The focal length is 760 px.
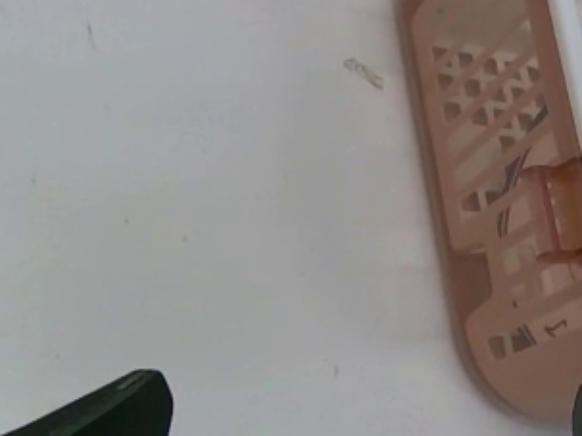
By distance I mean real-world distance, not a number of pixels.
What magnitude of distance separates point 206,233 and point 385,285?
0.372 ft

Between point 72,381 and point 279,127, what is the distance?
0.620ft

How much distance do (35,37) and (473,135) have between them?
0.798 feet

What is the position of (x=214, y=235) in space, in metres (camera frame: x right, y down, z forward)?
(-0.041, 0.010, 0.423)

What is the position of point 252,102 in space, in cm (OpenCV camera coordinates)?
(-2.1, -6.6, 46.2)

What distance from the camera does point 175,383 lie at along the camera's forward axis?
0.384 meters

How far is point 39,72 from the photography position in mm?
416

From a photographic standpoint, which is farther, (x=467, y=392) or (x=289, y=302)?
(x=467, y=392)

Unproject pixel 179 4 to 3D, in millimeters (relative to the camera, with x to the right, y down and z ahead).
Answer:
(-62, -122, 465)

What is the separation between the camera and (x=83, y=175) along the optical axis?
1.328ft

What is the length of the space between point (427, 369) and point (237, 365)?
0.122m

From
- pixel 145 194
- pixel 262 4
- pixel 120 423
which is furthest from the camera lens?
pixel 262 4

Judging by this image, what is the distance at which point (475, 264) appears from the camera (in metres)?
0.450

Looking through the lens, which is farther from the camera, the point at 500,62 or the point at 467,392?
the point at 467,392

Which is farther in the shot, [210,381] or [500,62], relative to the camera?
[500,62]

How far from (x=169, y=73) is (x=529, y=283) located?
0.230 meters

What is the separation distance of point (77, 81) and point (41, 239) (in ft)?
0.293

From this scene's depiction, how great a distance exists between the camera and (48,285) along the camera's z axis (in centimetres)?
37.8

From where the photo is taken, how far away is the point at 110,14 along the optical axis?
1.456 feet

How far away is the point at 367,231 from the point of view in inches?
18.39

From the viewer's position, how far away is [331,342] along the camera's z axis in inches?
16.87

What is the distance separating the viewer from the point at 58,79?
41.8cm

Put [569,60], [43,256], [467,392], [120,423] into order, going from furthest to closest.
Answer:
[467,392]
[43,256]
[569,60]
[120,423]
